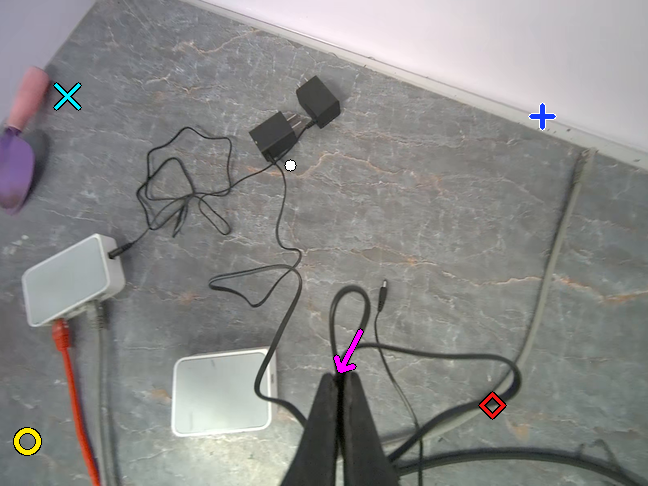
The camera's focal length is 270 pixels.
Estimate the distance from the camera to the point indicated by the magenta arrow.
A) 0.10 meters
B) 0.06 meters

A)

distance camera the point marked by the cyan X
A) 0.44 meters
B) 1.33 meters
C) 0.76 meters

A)

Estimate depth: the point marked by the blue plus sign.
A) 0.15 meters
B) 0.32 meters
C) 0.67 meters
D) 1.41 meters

B)

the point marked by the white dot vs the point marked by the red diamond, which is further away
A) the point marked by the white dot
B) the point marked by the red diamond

A)

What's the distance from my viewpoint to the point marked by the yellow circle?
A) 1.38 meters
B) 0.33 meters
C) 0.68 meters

B)

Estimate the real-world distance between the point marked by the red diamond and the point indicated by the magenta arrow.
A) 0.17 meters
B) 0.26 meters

B)

